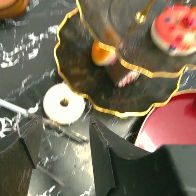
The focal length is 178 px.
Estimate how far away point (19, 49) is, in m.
0.352
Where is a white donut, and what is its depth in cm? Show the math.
Location: (63, 109)
Opposite edges: (46, 92), (79, 118)
Size in pixels = √((79 - 46)² + (118 - 92)²) = 42 px
Real size ≈ 7.0 cm
Depth = focal length × real size / size in pixels = 178 × 7.0 / 42 = 29.7 cm
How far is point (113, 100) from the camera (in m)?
0.332
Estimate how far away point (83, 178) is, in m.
0.288
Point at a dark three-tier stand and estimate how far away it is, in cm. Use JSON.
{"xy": [120, 100], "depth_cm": 33.4}
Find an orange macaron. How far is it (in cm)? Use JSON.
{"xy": [102, 57], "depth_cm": 32.1}
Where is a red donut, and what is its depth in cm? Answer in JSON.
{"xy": [180, 34], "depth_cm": 21.6}
